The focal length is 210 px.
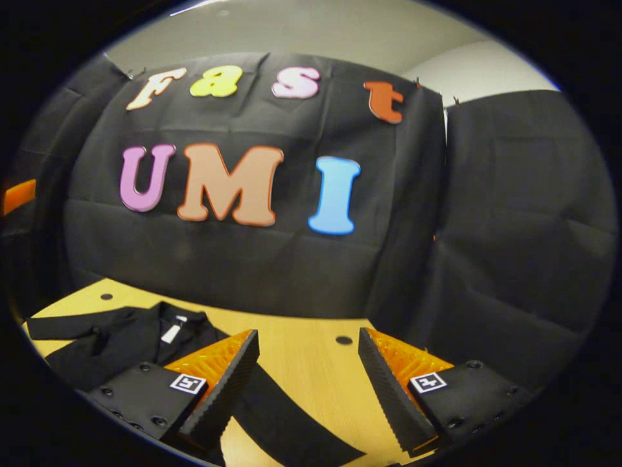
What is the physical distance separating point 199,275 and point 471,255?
104.5cm

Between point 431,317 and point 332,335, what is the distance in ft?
1.617

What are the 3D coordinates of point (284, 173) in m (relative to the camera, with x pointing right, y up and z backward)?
(-0.092, 0.242, -0.725)

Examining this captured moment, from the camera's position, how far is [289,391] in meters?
0.321

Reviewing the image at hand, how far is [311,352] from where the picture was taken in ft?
1.608

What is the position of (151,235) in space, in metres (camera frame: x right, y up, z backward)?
(-0.623, 0.012, -0.669)

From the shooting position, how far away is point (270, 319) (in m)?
0.662

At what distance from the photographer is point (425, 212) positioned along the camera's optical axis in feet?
2.670

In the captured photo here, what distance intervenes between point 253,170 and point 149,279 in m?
0.655

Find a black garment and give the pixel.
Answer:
(122, 340)

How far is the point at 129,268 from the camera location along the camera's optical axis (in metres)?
0.653

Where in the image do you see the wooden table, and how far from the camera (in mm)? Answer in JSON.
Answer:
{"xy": [310, 363], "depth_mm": 438}

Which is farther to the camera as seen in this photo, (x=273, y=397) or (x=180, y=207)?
(x=180, y=207)

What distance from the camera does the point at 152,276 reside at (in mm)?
682

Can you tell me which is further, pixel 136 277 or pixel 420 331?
pixel 420 331

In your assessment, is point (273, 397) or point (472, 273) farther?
point (472, 273)

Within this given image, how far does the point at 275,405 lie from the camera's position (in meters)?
0.270

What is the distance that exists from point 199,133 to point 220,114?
4.85 inches

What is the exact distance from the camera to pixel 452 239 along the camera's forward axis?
74.9 centimetres
